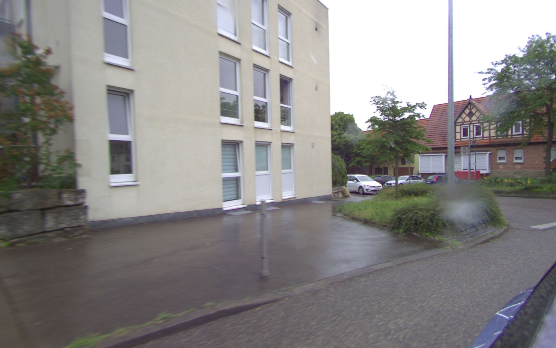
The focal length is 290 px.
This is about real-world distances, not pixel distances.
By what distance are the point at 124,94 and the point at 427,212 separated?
7578mm

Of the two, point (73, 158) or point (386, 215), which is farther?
point (386, 215)

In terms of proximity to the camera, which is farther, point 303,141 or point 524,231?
point 303,141

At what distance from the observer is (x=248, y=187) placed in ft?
33.9

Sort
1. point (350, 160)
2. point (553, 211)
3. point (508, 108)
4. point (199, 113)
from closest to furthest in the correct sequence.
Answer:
1. point (199, 113)
2. point (553, 211)
3. point (508, 108)
4. point (350, 160)

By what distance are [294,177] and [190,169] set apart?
5.61 metres

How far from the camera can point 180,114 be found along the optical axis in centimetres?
810

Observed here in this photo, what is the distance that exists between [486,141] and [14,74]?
3896cm

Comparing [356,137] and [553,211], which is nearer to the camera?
[553,211]

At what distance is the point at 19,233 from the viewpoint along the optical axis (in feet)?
15.8

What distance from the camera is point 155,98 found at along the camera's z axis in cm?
753

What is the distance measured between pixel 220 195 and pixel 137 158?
2907 millimetres

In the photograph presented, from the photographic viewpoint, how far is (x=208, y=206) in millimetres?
8860

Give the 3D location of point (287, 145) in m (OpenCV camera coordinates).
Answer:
(0.60, -1.07, 12.54)

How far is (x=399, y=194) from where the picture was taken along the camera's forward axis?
37.0 feet

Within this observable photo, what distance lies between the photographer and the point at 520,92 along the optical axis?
20.1 meters

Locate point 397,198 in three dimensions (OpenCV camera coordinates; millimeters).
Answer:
(4413, 969, 10335)

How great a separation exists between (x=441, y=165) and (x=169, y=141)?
36.2 m

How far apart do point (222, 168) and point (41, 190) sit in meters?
5.29

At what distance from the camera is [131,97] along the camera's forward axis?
283 inches

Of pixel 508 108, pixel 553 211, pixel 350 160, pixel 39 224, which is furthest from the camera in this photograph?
pixel 350 160

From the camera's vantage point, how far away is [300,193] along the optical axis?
13.1 m

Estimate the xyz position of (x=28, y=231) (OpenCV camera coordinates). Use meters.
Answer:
(-4.18, 1.00, 4.89)
